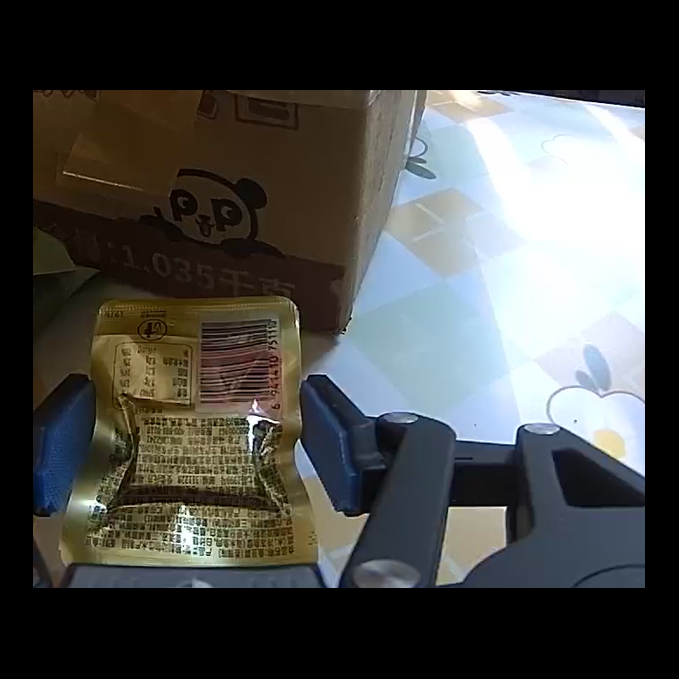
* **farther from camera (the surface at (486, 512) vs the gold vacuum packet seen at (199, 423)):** the surface at (486, 512)
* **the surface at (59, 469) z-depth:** 3.6 inches
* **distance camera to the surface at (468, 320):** 10.3 inches
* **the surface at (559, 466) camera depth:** 3.6 inches
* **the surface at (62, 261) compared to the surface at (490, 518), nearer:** the surface at (490, 518)
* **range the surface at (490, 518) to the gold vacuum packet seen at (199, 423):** 4.2 inches
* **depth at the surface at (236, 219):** 8.6 inches
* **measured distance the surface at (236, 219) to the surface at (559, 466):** 6.2 inches
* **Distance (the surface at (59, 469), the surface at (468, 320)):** 7.7 inches
